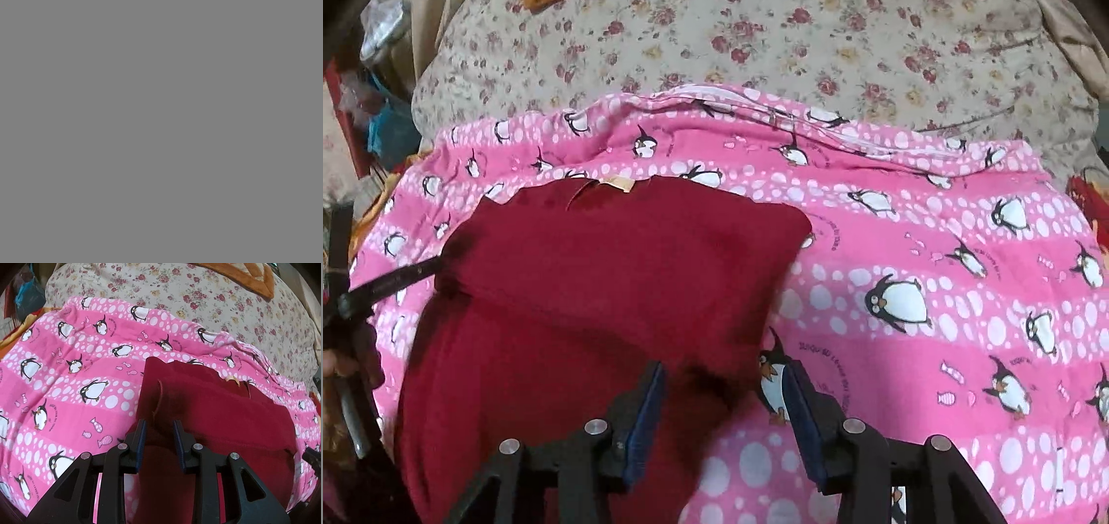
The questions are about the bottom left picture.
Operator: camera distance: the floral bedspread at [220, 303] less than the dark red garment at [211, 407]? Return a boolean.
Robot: False
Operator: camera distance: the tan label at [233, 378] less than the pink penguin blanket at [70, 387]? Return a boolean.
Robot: False
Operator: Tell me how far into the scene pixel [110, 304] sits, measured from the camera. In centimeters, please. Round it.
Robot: 26 centimeters.
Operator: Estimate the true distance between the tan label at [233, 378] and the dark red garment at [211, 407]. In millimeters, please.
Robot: 154 millimeters.
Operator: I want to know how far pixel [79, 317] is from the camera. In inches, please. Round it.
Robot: 10 inches.
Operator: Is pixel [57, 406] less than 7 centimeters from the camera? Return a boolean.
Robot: False
